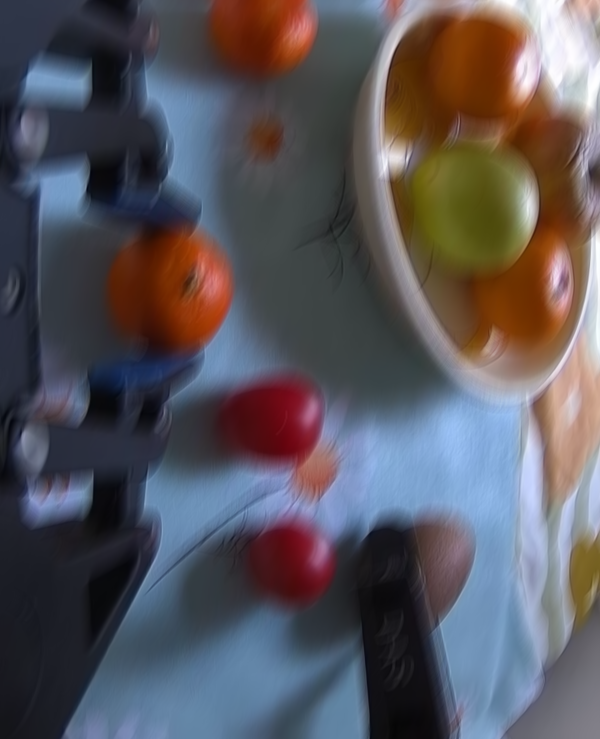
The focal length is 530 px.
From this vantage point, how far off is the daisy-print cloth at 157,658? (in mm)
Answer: 168 millimeters
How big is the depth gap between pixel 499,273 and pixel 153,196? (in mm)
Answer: 120 millimeters
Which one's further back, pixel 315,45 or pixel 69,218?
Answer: Pixel 315,45
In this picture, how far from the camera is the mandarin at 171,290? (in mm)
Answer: 128 millimeters
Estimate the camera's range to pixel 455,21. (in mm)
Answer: 197 millimeters
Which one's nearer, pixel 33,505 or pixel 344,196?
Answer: Pixel 33,505
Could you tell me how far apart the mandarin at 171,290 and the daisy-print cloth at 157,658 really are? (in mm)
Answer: 133 millimeters
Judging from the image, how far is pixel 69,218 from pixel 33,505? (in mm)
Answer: 86 millimeters
